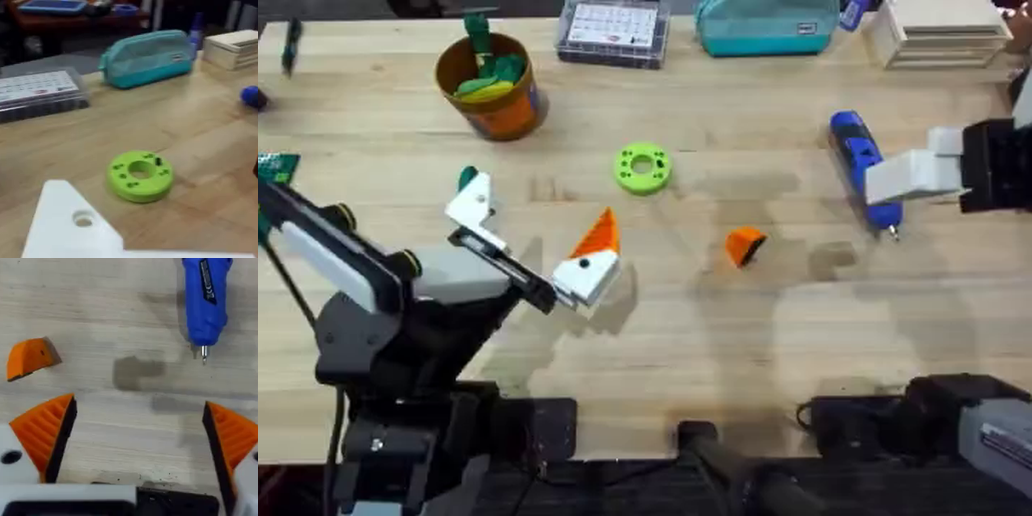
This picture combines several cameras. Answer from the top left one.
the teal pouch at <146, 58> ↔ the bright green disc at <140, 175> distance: 32.8 centimetres
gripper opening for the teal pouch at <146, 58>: 10.3 centimetres
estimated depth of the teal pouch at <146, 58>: 64.9 centimetres
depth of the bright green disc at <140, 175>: 42.2 centimetres
